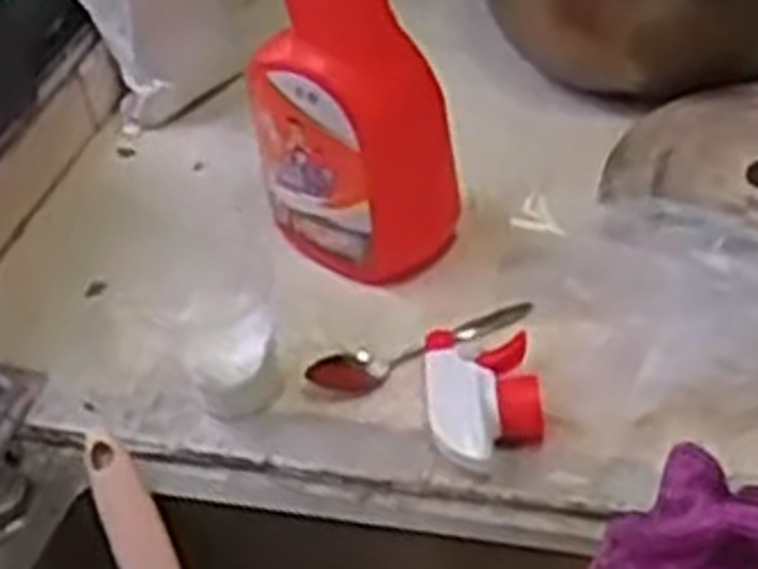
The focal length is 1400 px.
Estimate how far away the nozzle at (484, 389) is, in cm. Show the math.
Opposite edges: (457, 333), (458, 462)
Real size across the view ≈ 6.8 cm
Apparent size = √((458 − 457)² + (462 − 333)²) = 129 px
Depth = focal length × real size / apparent size = 1400 × 6.8 / 129 = 73.8 cm
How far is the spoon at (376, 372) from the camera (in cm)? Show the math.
Opposite edges: (304, 373), (532, 311)
Real size across the view ≈ 13.2 cm
Apparent size = √((532 − 304)² + (373 − 311)²) = 236 px
Depth = focal length × real size / apparent size = 1400 × 13.2 / 236 = 78.3 cm
